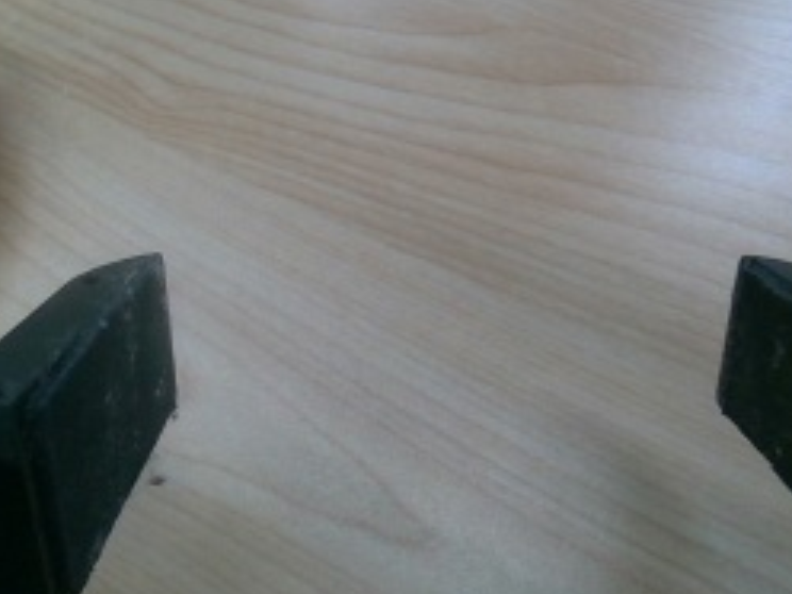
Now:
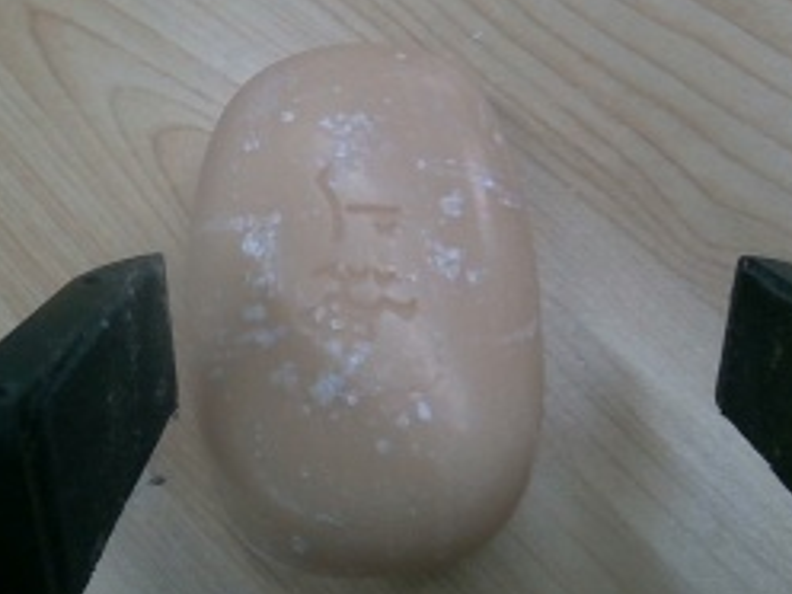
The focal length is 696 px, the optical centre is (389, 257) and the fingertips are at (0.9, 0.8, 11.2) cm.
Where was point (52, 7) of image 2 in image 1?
out of view
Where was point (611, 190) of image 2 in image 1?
[95, 88]
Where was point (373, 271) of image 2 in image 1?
out of view
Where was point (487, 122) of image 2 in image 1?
out of view
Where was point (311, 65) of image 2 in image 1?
out of view
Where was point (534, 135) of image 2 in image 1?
[41, 66]
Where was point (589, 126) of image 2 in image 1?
[84, 55]
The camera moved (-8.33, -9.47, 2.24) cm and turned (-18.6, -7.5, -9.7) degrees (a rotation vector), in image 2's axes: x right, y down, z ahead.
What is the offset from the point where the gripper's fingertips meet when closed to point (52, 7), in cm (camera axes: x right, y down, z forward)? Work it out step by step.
Same point in image 1: out of view, so can't triangulate
Depth ≈ 15.8 cm
Right of the camera = (x - centre x) · depth / focal length = (52 - 389) · 15.8 / 696 = -7.7 cm
Down from the camera = (y - centre y) · depth / focal length = (7 - 257) · 15.8 / 696 = -5.7 cm
Offset = (right, down, depth) - fingertips = (-7.7, -5.7, 15.8) - (0.9, 0.8, 11.2) = (-8.6, -6.5, 4.6) cm
Would the fingertips close on that exact spot? no
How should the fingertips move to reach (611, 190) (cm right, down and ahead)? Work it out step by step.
Same point in image 1: (95, 88)
Lens distortion: small
With the camera's turn undone = (95, 88) rotated by (18.6, 7.5, 9.7) degrees = (217, -214)
Disparity in y = -214 - 190 = -404 px
Pixels from centre = -214 - 257 = -471 px
Depth = (focal length · move down - pixels from centre · move ahead) / disparity = (696 · (-9.47) - (-471) · 2.24) / (-404) = (-6591.12 - (-1055.04)) / (-404) = -5536.08 / (-404) = 13.7 cm
Right of the camera = (x - centre x) · depth / focal length = (611 - 389) · 13.7 / 696 = 4.4 cm
Down from the camera = (y - centre y) · depth / focal length = (190 - 257) · 13.7 / 696 = -1.3 cm
Offset = (right, down, depth) - fingertips = (4.4, -1.3, 13.7) - (0.9, 0.8, 11.2) = (3.5, -2.1, 2.5) cm
Would the fingertips close on that exact spot? no
